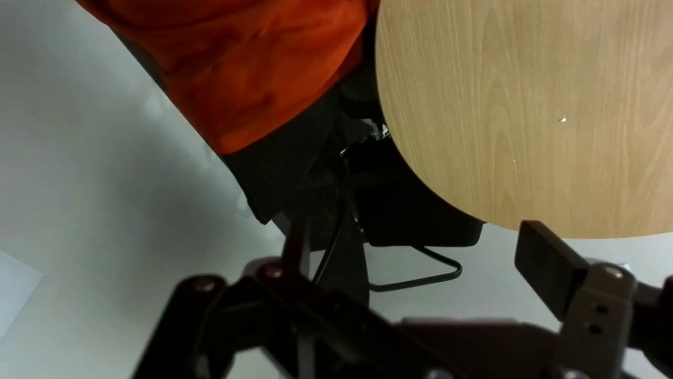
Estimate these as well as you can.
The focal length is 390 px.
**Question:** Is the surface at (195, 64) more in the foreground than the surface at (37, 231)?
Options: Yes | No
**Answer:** Yes

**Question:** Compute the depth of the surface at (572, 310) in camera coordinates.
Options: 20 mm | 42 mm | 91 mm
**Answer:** 91 mm

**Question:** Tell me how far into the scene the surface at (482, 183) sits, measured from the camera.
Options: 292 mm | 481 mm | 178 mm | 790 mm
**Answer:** 790 mm

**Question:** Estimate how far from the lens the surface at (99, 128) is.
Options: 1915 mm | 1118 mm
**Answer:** 1118 mm

